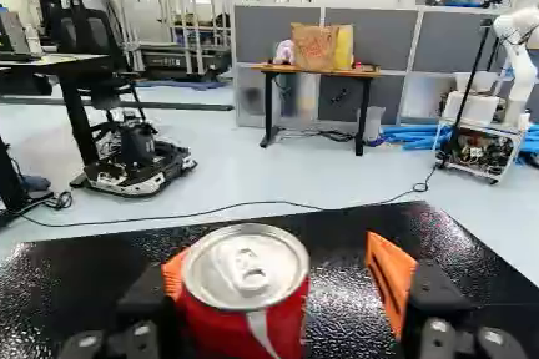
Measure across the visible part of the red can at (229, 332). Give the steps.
Actual size ≈ 4.9 cm
Opposite edges: (191, 332), (302, 332)
Apparent size = 302 − 191 = 111 px
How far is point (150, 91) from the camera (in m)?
4.788
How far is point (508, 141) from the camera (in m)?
2.231
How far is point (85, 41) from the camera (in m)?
2.056
